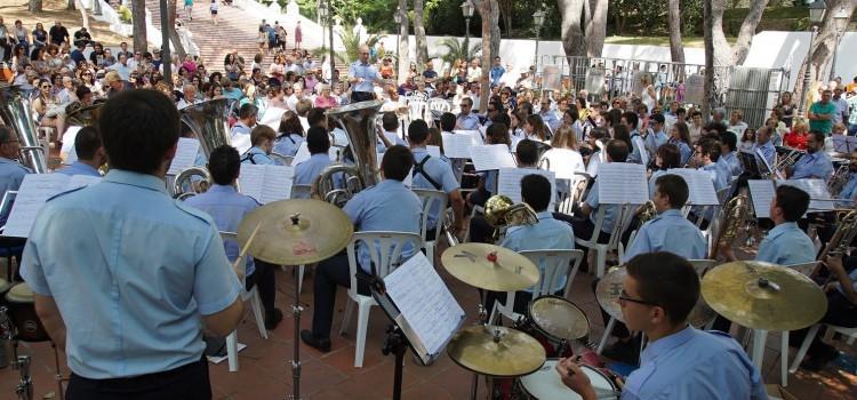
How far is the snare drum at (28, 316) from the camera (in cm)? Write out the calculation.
Edge pixels: (14, 285), (36, 342)
Real size: about 30.7 cm
Apparent size = sqrt((36 - 14)^2 + (342 - 285)^2) = 61 px
Focal length: about 630 px
Distance from the camera = focal length * real size / apparent size = 630 * 30.7 / 61 = 317.1 cm
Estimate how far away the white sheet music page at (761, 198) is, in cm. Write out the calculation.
Edge pixels: (761, 179), (761, 218)
Real size: about 32.8 cm
Apparent size = 218 - 179 = 39 px
Distance from the camera = focal length * real size / apparent size = 630 * 32.8 / 39 = 529.8 cm
